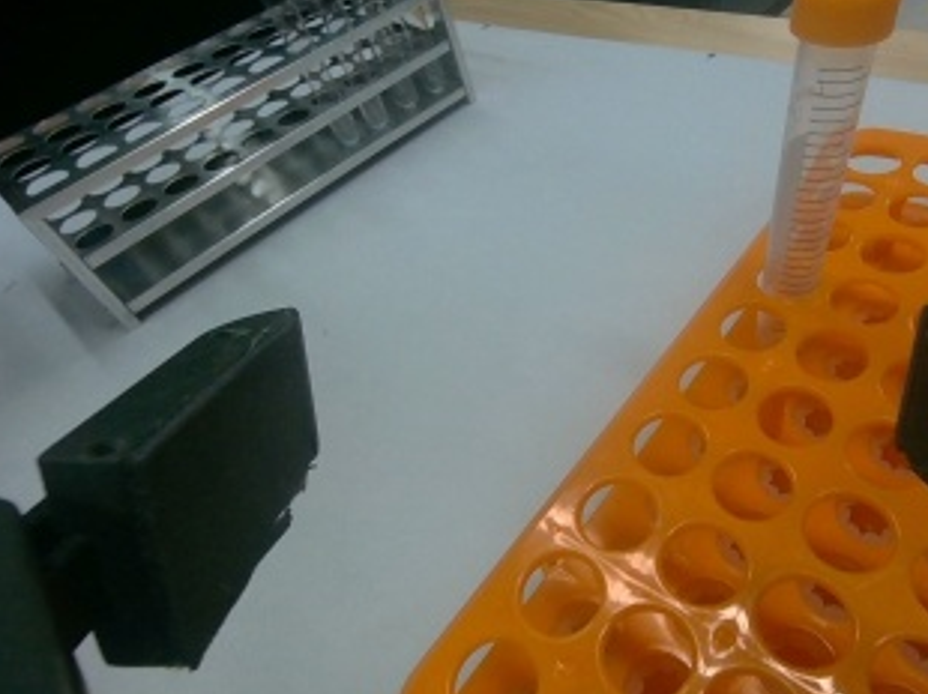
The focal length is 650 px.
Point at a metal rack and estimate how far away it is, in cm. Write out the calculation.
Pixel: (151, 174)
Endpoints: (46, 243), (456, 38)
Apparent size = sqrt((456 - 46)**2 + (243 - 38)**2) = 458 px
Actual size ~ 24.0 cm
Depth = focal length * actual size / apparent size = 650 * 24.0 / 458 = 34.1 cm
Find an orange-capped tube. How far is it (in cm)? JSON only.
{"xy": [842, 40], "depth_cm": 13.5}
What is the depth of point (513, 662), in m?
0.135
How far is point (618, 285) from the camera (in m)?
0.277
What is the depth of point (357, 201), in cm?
36.4
